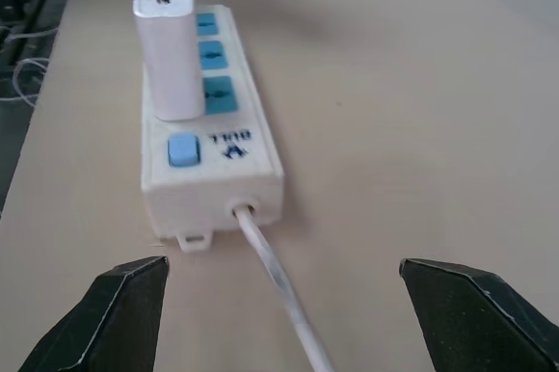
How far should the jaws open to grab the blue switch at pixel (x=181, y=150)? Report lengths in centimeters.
1.4 centimeters
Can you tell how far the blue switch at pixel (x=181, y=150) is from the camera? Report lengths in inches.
6.5 inches
